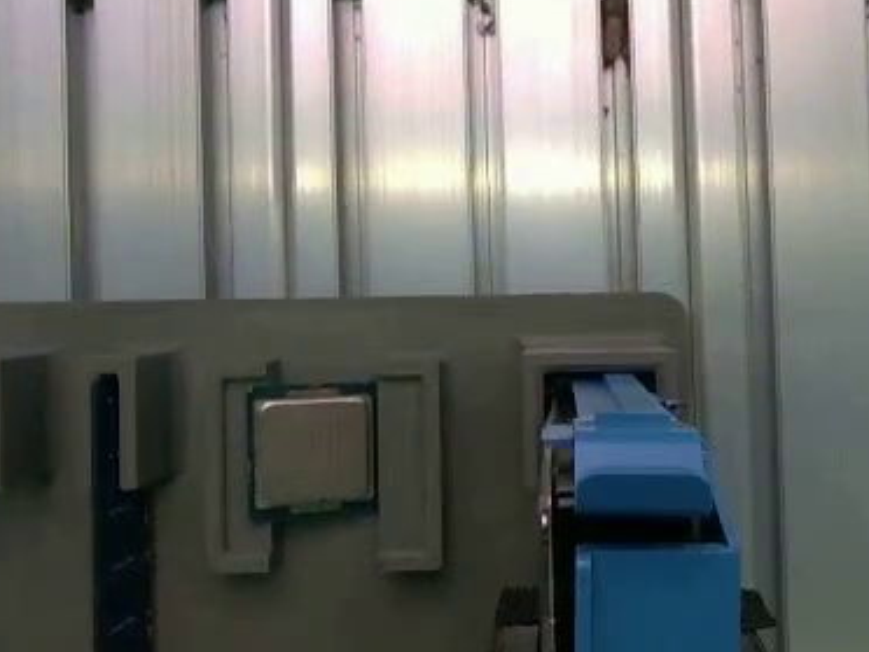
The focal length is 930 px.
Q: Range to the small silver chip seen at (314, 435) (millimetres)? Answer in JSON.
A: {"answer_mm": 255}
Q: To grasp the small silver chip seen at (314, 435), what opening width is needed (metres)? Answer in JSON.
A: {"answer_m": 0.032}
